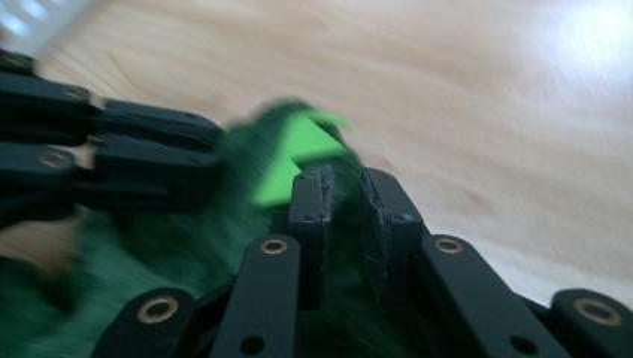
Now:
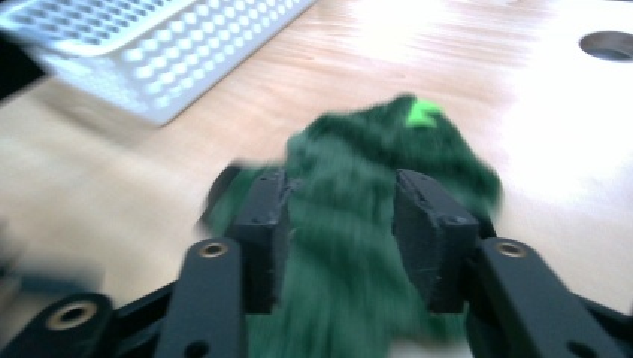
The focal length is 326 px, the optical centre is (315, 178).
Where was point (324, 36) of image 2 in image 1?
out of view
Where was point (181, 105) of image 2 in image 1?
out of view
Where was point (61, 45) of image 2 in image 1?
out of view
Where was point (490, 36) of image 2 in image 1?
out of view
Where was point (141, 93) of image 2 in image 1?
out of view
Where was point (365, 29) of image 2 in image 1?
out of view
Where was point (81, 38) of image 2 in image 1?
out of view
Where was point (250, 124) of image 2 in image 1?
hidden
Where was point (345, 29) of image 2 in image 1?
out of view
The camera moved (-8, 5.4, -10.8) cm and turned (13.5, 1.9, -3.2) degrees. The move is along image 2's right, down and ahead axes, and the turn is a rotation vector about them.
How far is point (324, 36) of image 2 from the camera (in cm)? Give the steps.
Same point in image 1: out of view, so can't triangulate
Depth ≈ 35.6 cm
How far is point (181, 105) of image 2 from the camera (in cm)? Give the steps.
Same point in image 1: out of view, so can't triangulate
Depth ≈ 30.2 cm
